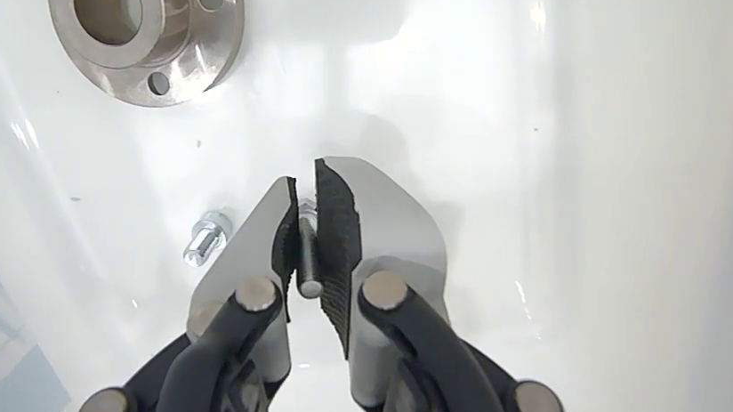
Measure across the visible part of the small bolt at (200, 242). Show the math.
Physical size: about 2.0 cm
Edge pixels: (184, 259), (226, 217)
Size in pixels = sqrt((226 - 184)^2 + (259 - 217)^2) = 59 px
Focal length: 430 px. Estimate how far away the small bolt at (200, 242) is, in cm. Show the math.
Distance = focal length * physical size / size in pixels = 430 * 2.0 / 59 = 14.6 cm
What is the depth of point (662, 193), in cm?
13.8
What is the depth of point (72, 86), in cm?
13.8
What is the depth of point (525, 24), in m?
0.121
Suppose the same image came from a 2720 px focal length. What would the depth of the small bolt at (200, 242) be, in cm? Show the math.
Distance = focal length * physical size / size in pixels = 2720 * 2.0 / 59 = 92.2 cm
